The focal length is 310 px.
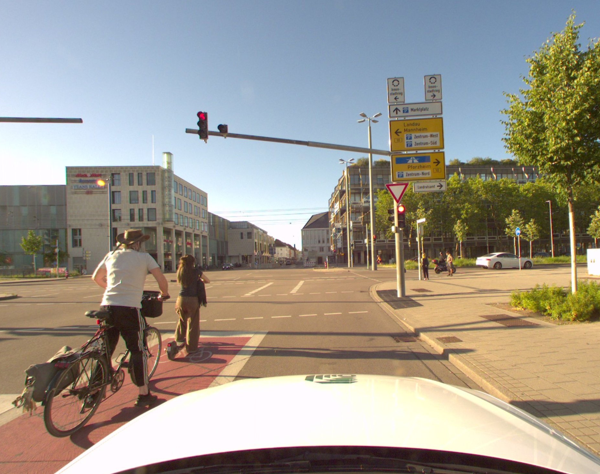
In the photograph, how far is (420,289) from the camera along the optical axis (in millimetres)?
12859

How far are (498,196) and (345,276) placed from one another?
46.6 metres

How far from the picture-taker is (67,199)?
213ft

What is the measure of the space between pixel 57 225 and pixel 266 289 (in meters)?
66.9

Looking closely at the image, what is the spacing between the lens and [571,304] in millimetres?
5678

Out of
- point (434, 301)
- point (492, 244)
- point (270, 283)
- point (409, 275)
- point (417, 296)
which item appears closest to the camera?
point (434, 301)

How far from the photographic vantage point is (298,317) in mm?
7837

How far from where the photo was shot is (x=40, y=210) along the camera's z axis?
65.1 metres

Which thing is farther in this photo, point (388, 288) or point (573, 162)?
point (388, 288)

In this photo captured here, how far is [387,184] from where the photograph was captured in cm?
1124

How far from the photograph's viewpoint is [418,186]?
35.7ft

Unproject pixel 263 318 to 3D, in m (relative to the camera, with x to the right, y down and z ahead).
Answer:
(-0.88, 2.02, 7.83)

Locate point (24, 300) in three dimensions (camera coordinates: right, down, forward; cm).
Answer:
(-1108, 259, 1357)

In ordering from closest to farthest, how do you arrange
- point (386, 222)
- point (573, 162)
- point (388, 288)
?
point (573, 162), point (388, 288), point (386, 222)

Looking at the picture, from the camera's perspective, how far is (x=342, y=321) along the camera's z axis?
722 centimetres

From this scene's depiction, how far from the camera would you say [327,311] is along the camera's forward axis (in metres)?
8.54

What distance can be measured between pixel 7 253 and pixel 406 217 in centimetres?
7727

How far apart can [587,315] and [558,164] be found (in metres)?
3.43

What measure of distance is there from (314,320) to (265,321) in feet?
3.98

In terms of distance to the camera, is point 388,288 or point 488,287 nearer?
point 488,287

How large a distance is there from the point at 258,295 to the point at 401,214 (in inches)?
1932

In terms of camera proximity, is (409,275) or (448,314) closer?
(448,314)

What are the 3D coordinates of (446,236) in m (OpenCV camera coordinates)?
(32.24, -0.08, 66.00)
